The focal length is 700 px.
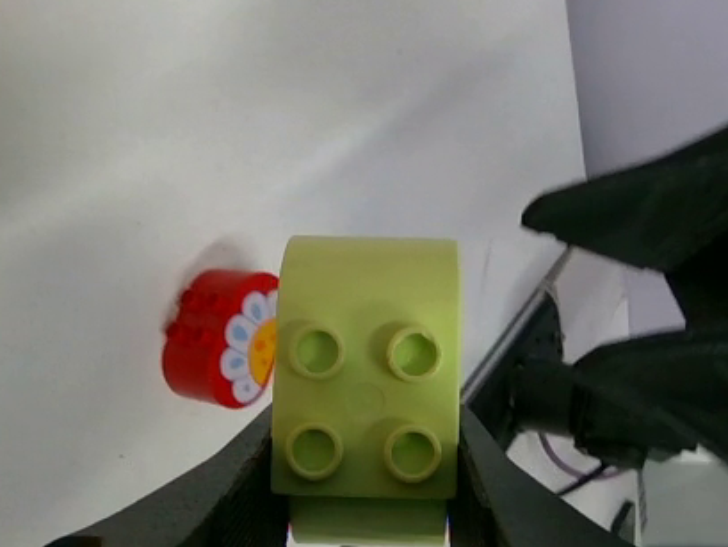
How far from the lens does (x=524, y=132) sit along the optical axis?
595 mm

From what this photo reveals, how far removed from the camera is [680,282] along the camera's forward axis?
0.244 metres

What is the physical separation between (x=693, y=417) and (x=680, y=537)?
109.2 cm

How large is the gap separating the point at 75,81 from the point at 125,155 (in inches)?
1.31

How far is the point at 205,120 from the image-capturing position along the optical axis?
32.4 centimetres

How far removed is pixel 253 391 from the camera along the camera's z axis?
0.315 meters

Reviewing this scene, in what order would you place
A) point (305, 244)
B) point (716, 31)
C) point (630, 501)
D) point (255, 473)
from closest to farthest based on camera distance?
point (255, 473) < point (305, 244) < point (716, 31) < point (630, 501)

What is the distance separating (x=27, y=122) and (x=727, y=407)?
0.826 feet

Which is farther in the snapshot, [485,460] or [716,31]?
[716,31]

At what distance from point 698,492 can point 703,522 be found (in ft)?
0.211

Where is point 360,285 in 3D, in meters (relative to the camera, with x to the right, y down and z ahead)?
(0.000, 0.002, 0.119)

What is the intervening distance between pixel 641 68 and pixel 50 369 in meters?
0.609

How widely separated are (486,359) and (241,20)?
336mm

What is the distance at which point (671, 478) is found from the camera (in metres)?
1.062

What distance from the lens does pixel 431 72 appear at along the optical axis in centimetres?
47.2

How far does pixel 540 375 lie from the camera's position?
0.562m

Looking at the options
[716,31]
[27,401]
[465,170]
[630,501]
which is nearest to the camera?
[27,401]

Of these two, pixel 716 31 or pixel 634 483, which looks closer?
pixel 716 31

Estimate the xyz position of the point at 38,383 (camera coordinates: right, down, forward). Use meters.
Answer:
(-0.123, 0.042, 0.266)

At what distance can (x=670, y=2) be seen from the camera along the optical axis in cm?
63.3

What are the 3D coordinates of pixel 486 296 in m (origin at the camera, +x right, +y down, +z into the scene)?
(0.099, 0.019, 0.559)

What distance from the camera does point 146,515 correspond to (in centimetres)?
8.4
